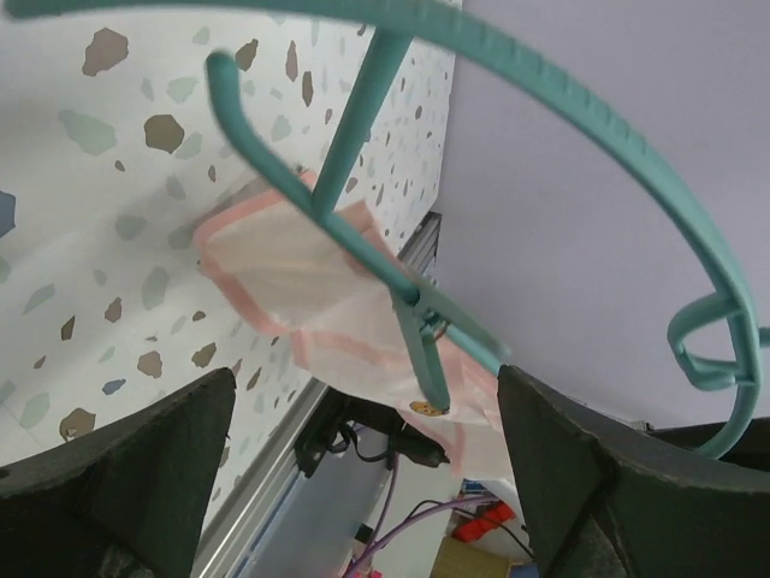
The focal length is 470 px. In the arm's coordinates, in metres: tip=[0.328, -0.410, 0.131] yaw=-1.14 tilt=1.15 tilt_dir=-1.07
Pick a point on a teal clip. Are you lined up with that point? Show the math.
Teal clip: at (420, 349)
Spot straight below the gripper: (90, 266)
Gap right in the image ≈ 0.017 m
Gap up in the image ≈ -0.002 m
Image right, in the arm's axes = (cos(yaw), sin(yaw)) = (cos(-1.14), sin(-1.14)) = (0.418, -0.909)
Image up, in the arm's axes = (-sin(yaw), cos(yaw)) = (0.909, 0.418)
Move = gap right × image right + gap up × image up = 0.017 × (0.418, -0.909) + (-0.002) × (0.909, 0.418) = (0.005, -0.016) m
Goal = tip + move = (0.328, -0.410) + (0.005, -0.016) = (0.333, -0.426) m
Length of the move = √(0.005² + (-0.016)²) = 0.017 m
Lined up (within 0.02 m)? 0.017 < 0.02, so yes
